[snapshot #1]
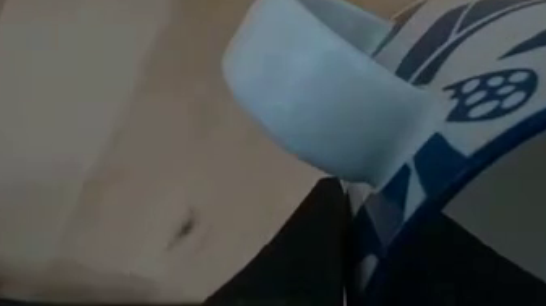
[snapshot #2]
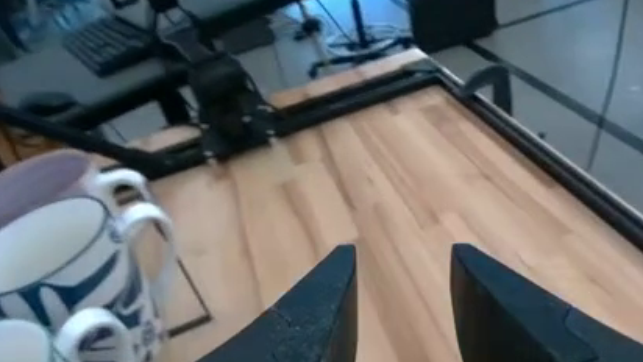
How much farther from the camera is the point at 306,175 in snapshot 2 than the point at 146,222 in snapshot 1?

21.1 inches.

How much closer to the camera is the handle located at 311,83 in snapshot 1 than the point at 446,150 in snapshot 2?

26.0 inches.

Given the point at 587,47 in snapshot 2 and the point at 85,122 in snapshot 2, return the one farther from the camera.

The point at 587,47 in snapshot 2.

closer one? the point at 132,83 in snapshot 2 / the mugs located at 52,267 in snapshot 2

The mugs located at 52,267 in snapshot 2.

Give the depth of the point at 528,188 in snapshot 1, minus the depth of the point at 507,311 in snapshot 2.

1.3 inches.

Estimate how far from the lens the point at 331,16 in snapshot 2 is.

140.4 inches.

